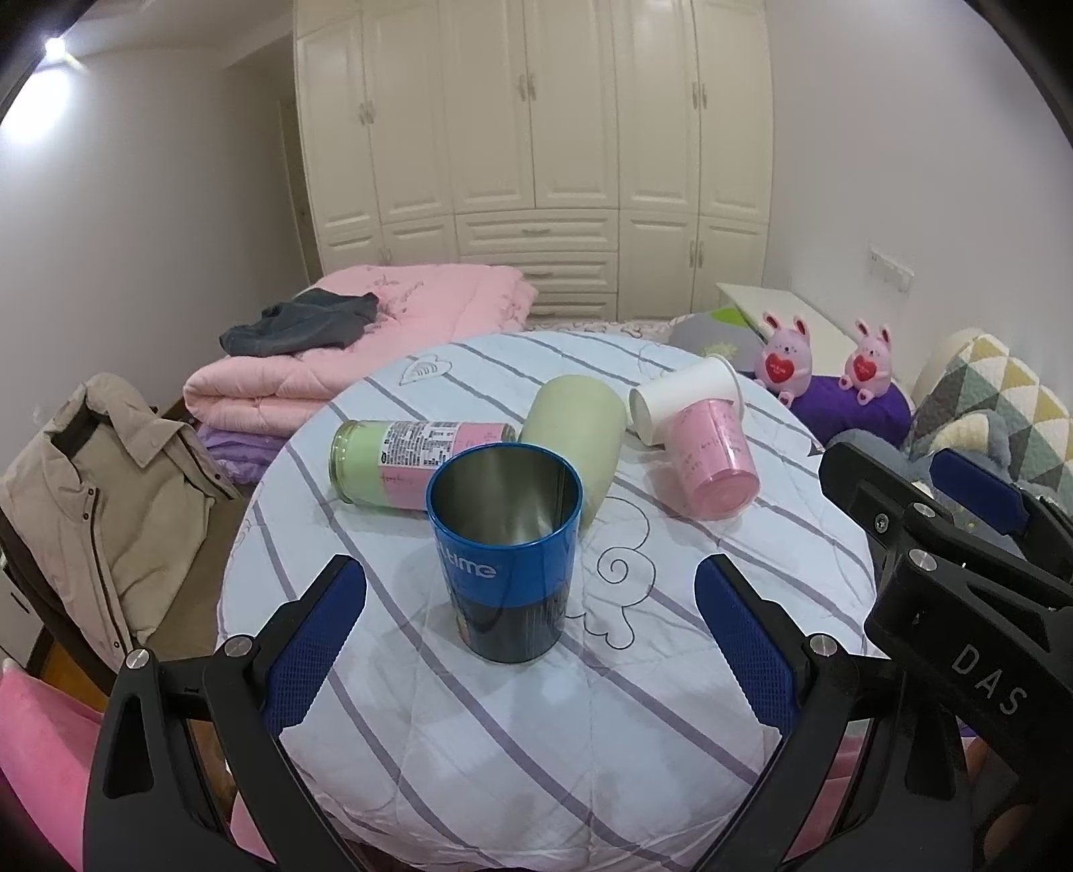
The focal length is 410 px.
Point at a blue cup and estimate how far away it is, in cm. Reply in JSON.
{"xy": [507, 557], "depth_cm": 15.2}
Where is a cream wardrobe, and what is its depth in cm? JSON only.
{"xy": [537, 155], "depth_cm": 159.6}
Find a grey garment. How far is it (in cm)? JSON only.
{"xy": [302, 329], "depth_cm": 96.9}
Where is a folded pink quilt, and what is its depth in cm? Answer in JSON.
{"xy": [403, 322], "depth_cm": 109.0}
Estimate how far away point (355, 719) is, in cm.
17.7
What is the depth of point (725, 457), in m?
0.262
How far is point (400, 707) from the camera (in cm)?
18.6
